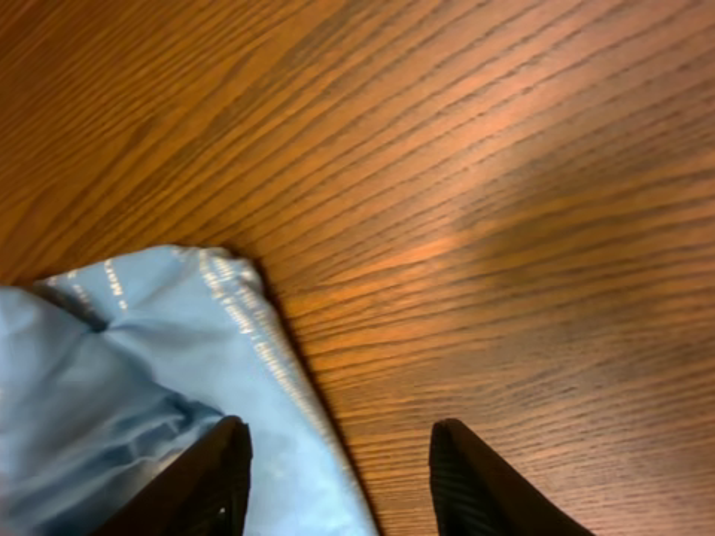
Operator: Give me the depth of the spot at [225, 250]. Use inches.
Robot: approx. 9.8 in
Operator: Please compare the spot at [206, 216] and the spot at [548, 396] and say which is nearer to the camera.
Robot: the spot at [548, 396]
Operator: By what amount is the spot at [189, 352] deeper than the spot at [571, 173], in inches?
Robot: approx. 2.0 in
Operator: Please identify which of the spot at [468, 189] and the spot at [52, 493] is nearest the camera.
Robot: the spot at [468, 189]
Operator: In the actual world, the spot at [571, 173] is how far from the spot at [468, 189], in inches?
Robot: approx. 1.6 in
